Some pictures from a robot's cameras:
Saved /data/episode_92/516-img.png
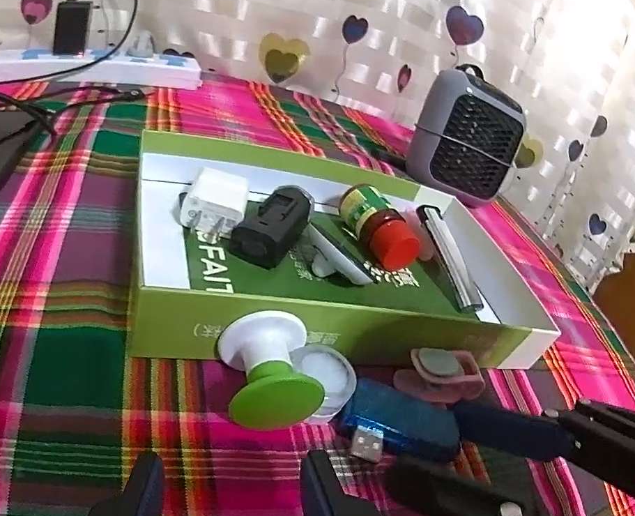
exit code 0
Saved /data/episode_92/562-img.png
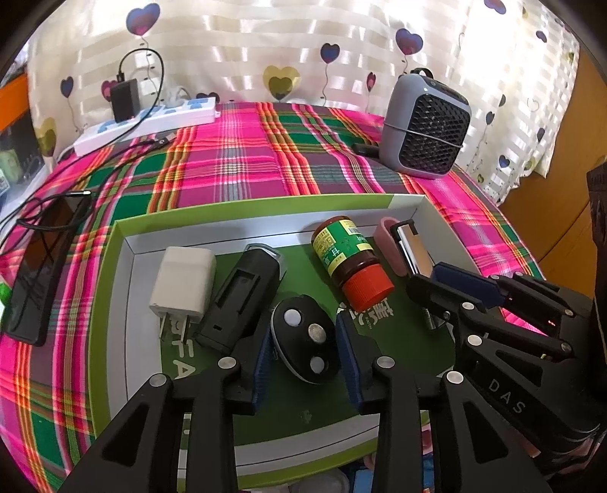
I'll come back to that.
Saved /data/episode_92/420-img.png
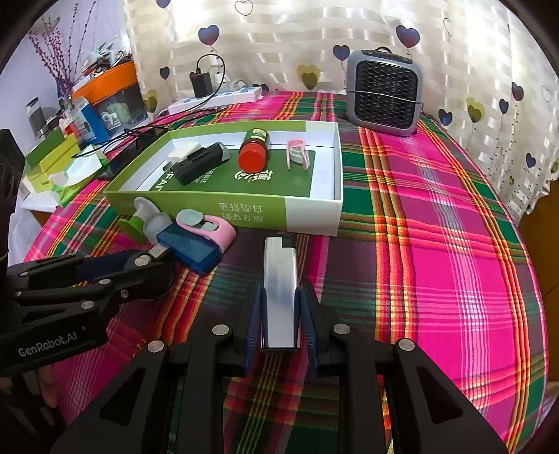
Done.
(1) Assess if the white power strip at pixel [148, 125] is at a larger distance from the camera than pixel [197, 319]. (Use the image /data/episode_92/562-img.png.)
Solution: Yes
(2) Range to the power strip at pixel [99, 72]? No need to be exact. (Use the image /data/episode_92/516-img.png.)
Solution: 40 centimetres, roughly.
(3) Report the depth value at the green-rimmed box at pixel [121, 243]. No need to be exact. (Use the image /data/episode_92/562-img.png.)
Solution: 12 centimetres or so.
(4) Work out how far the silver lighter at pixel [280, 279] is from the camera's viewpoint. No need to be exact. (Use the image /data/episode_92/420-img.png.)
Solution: 13 centimetres, roughly.
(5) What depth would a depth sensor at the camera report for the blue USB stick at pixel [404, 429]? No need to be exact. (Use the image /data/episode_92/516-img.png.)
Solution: About 15 centimetres from the camera.
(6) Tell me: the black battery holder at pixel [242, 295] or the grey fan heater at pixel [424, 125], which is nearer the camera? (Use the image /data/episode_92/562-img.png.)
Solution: The black battery holder is closer to the camera.
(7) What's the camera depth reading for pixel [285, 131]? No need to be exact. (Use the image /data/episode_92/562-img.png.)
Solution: Looks like 29 centimetres.
